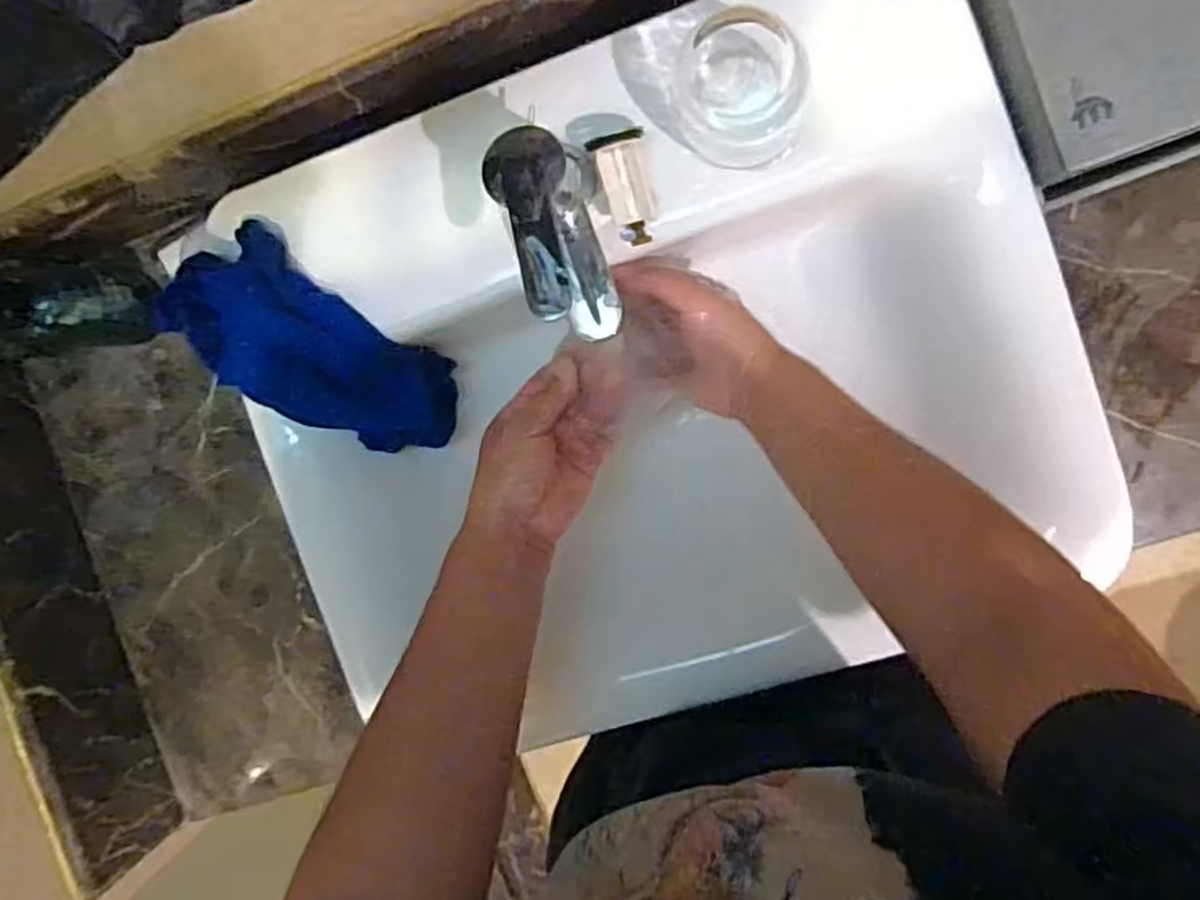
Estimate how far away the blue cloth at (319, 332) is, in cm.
55.4
